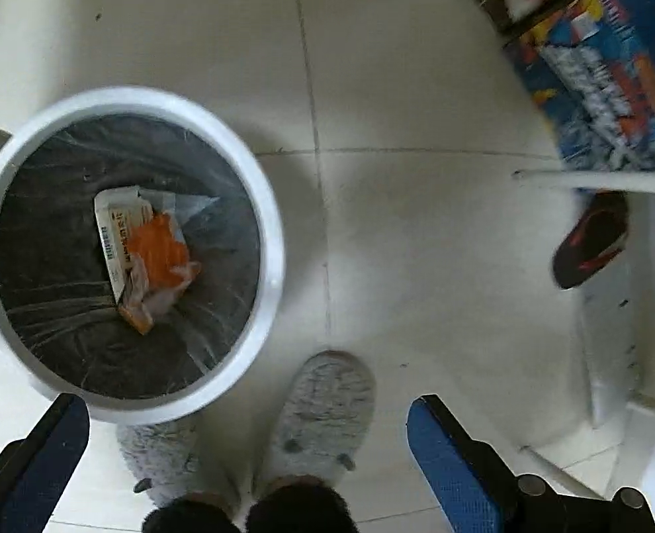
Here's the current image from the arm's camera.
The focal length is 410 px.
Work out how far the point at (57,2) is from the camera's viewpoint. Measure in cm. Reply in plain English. Depth: 44.3 cm.
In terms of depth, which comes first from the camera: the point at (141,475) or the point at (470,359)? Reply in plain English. The point at (141,475) sits closer.
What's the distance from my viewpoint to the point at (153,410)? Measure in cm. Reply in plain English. 26.7 cm, roughly.
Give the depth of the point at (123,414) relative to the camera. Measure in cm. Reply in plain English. Roughly 26.2 cm.
